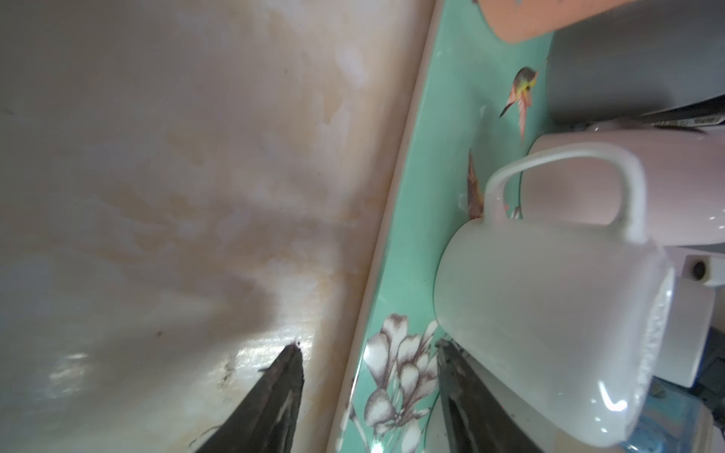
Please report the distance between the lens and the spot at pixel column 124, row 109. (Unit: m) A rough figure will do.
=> 0.07 m.
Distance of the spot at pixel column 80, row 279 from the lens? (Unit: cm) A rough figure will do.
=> 7 cm.
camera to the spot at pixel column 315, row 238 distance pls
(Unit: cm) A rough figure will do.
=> 11 cm.
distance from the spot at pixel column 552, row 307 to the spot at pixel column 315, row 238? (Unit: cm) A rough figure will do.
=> 11 cm.
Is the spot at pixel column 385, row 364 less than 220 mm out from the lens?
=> Yes.
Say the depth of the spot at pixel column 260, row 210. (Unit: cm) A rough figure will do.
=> 10 cm.
